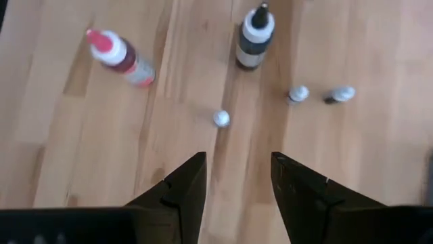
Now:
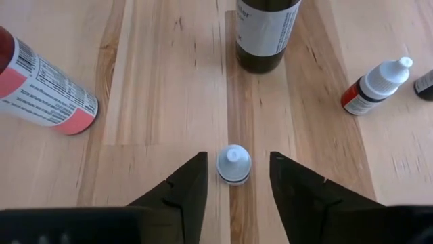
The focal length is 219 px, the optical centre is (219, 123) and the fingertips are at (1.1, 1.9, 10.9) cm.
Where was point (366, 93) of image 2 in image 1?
[291, 98]
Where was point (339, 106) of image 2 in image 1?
[283, 98]
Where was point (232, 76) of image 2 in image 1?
[230, 69]
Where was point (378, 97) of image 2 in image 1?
[295, 101]
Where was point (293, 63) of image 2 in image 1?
[266, 68]
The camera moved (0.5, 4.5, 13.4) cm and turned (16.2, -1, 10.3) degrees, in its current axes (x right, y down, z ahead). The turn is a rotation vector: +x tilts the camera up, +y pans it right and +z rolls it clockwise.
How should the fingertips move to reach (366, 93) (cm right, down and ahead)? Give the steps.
In image 1: (291, 98)
Lens distortion: small
Corrected for the turn = (291, 98) rotated by (-16.2, 1, -10.3) degrees = (295, 147)
Shift in x = 295 − 366 = -71 px
Pixels from centre = 295 − 219 = 76 px
Depth = (focal length × move right − pixels from centre × move ahead) ÷ shift = (219 × 0.5 − 76 × 13.4) ÷ (-71) = (109.5 − 1018.4) ÷ (-71) = -908.9 ÷ (-71) = 12.8 cm
Right of the camera = (x − centre x) × depth ÷ focal length = (366 − 219) × 12.8 ÷ 219 = 8.6 cm
Down from the camera = (y − centre y) × depth ÷ focal length = (93 − 123) × 12.8 ÷ 219 = -1.8 cm
From the fingertips = (right, down, depth) − fingertips = (8.6, -1.8, 12.8) − (1.1, 1.9, 10.9) = (7.5, -3.7, 1.9) cm
Would the fingertips close on that exact spot? no
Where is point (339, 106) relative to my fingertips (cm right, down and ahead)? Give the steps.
In image 1: (283, 98)
Lens distortion: small
Corrected for the turn = (283, 98) rotated by (-16.2, 1, -10.3) degrees = (287, 149)
Shift in x = 287 − 339 = -52 px
Pixels from centre = 287 − 219 = 68 px
Depth = (focal length × move right − pixels from centre × move ahead) ÷ shift = (219 × 0.5 − 68 × 13.4) ÷ (-52) = (109.5 − 911.2) ÷ (-52) = -801.7 ÷ (-52) = 15.4 cm
Right of the camera = (x − centre x) × depth ÷ focal length = (339 − 219) × 15.4 ÷ 219 = 8.4 cm
Down from the camera = (y − centre y) × depth ÷ focal length = (106 − 123) × 15.4 ÷ 219 = -1.2 cm
From the fingertips = (right, down, depth) − fingertips = (8.4, -1.2, 15.4) − (1.1, 1.9, 10.9) = (7.3, -3.1, 4.5) cm
Would the fingertips close on that exact spot? no
